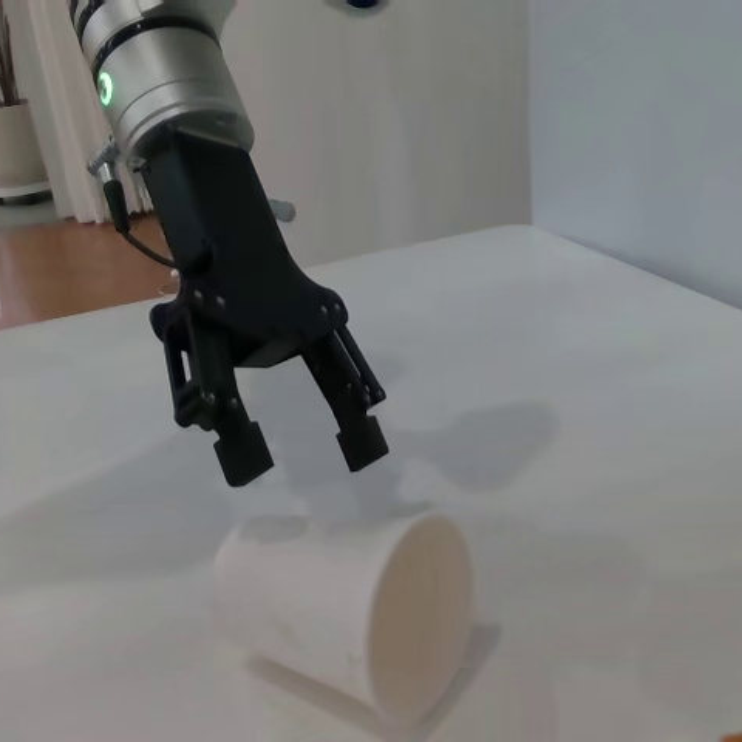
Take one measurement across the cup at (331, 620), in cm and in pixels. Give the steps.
Real size ≈ 9.3 cm
Edges: (231, 621), (472, 619)
Size in the image = √((472 − 231)² + (621 − 619)²) = 241 px
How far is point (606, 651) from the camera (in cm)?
36.6
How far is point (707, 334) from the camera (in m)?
0.627
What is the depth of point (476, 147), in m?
1.228
